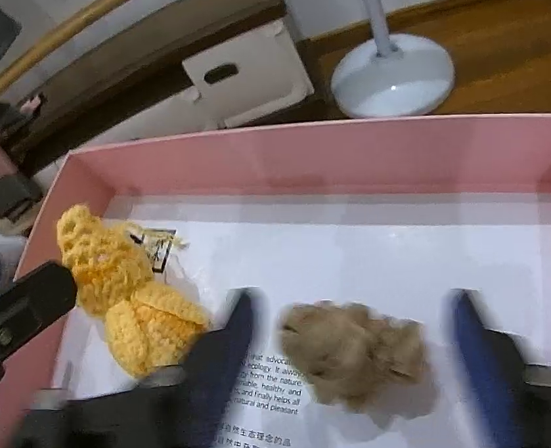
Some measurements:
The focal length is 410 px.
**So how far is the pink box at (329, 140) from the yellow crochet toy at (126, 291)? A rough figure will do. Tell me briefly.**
I'd say 5 in.

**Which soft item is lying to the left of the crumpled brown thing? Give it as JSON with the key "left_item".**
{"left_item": "yellow toy"}

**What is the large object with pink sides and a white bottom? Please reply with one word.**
Box

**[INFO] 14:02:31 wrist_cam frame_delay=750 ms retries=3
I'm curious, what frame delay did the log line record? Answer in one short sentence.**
The log recorded a frame delay of 750 ms.

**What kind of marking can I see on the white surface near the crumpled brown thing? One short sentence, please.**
There is small black printed text in English and Chinese.

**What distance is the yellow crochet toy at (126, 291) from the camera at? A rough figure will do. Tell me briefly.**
Estimated at 7 in.

